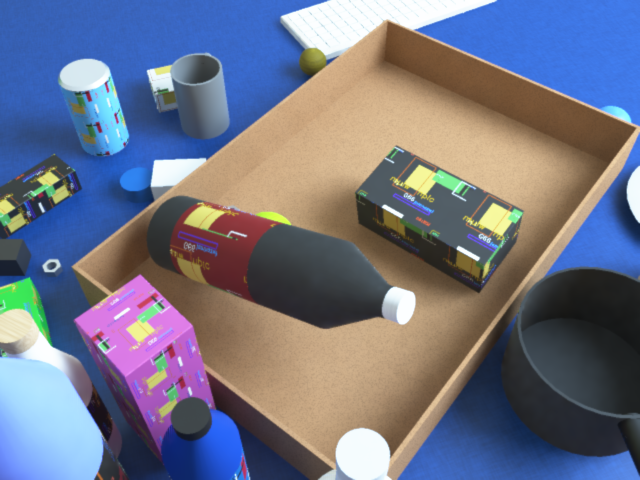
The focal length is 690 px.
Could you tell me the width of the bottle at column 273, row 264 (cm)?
8.5cm
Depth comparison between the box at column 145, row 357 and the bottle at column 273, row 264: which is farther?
The bottle
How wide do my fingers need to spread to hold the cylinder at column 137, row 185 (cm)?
3.7cm
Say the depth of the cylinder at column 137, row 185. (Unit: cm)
90.2cm
